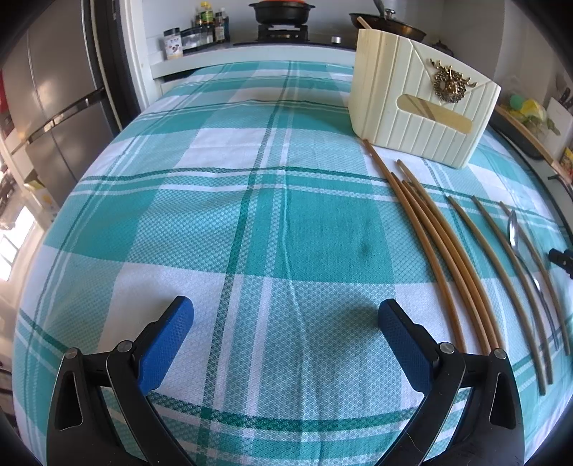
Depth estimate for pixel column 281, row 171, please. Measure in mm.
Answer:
approx. 176 millimeters
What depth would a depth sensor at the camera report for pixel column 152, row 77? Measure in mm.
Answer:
approx. 456 millimeters
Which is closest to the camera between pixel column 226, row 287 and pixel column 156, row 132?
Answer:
pixel column 226, row 287
